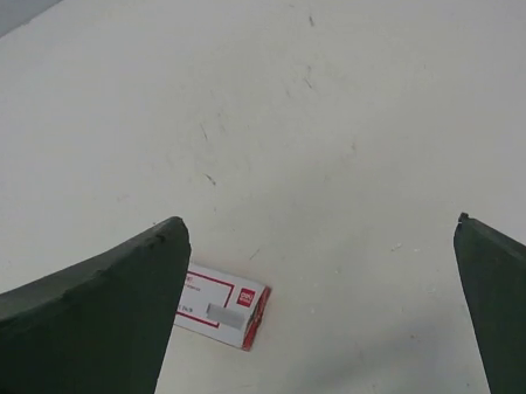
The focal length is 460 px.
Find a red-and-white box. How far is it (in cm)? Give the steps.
Position in the image: (222, 305)
Edges: (211, 337), (230, 275)
Size in the image = sqrt((230 - 211)**2 + (337 - 275)**2) = 65 px
True size ~ 3.7 cm
Depth = focal length * true size / size in the image = 460 * 3.7 / 65 = 26.2 cm
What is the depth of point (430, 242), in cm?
27.2
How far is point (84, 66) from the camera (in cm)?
41.2
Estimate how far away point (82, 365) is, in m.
0.084
